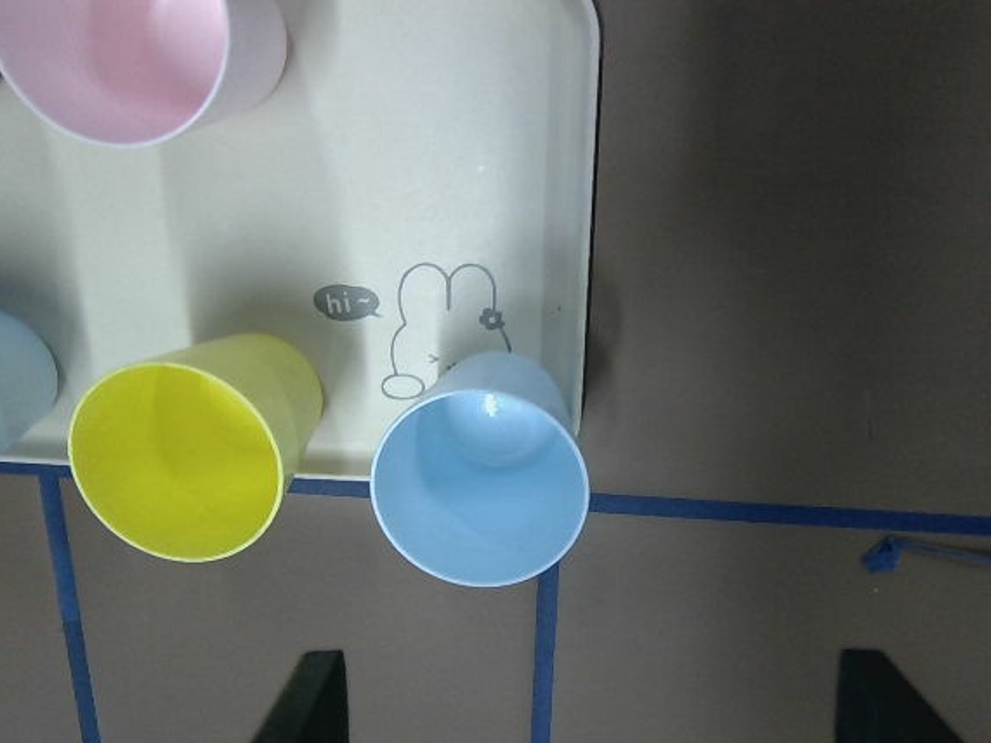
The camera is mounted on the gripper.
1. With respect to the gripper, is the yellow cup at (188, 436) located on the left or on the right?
Left.
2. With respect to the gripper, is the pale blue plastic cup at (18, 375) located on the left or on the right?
Left.
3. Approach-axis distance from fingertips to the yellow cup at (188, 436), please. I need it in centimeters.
17.0 cm.
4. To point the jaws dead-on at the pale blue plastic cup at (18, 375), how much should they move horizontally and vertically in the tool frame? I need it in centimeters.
Left by 22.6 cm / up by 3.9 cm.
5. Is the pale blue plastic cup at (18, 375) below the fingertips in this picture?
No.
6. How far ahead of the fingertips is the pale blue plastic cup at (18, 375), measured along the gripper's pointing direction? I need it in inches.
6.8 in.
